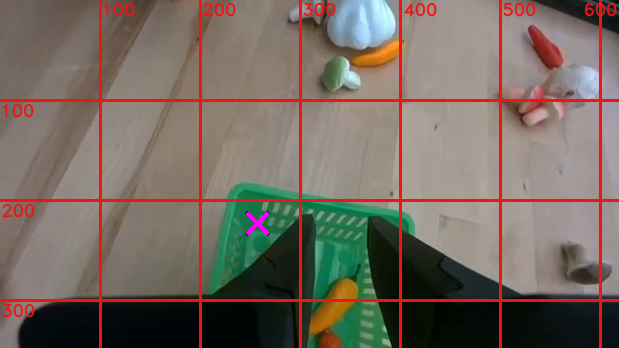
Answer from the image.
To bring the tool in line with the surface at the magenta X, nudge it left.
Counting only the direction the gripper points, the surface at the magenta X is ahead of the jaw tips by 96 mm.
